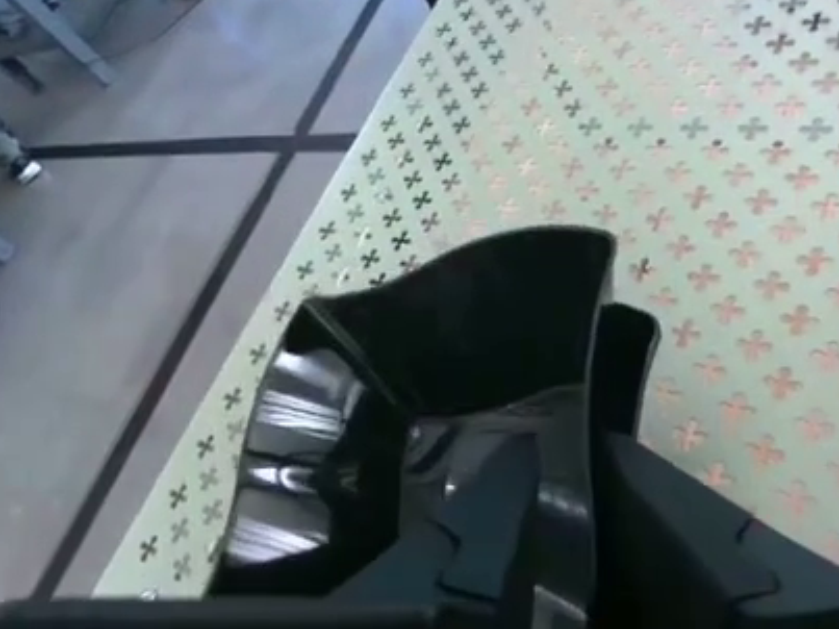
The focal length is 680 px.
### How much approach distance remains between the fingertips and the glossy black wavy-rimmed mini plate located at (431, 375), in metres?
0.04 m

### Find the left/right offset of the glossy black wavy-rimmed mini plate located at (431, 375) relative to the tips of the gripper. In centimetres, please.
left 3 cm

